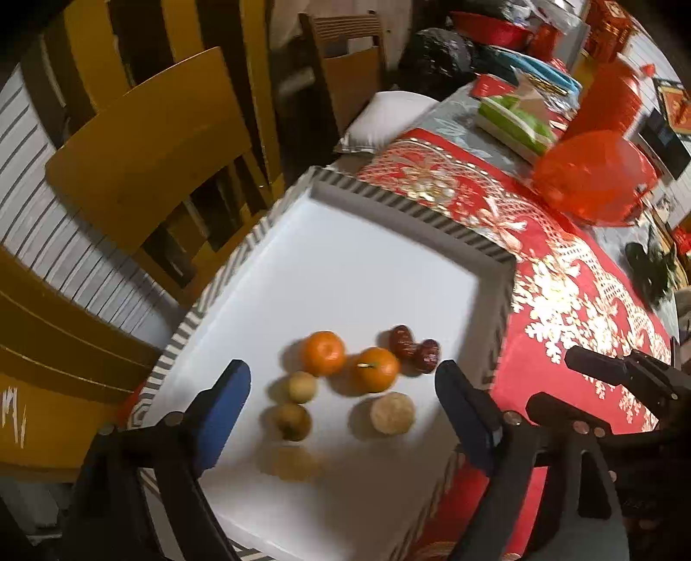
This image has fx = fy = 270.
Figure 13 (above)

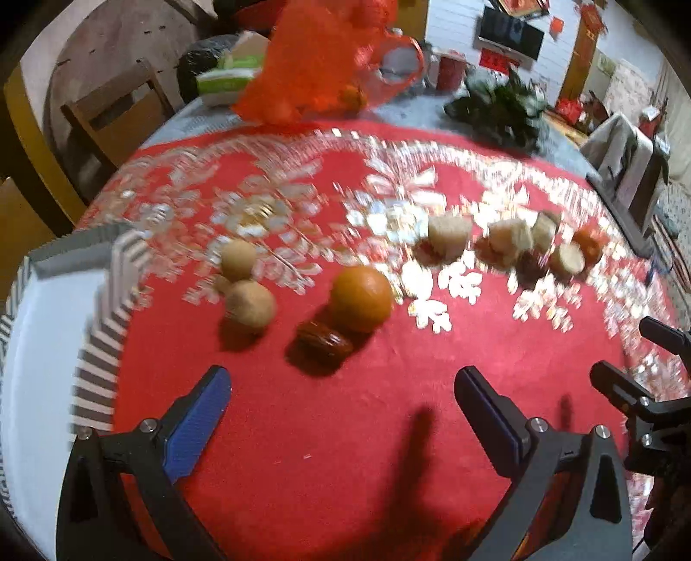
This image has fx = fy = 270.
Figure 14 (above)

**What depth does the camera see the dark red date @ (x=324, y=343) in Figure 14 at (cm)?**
12.2 centimeters.

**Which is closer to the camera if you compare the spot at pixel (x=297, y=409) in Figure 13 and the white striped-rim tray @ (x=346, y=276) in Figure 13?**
The spot at pixel (x=297, y=409) in Figure 13.

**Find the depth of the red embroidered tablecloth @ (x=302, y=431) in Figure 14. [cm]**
11.5 centimeters.

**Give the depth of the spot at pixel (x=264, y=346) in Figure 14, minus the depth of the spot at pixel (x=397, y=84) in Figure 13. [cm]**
-60.7 centimeters.

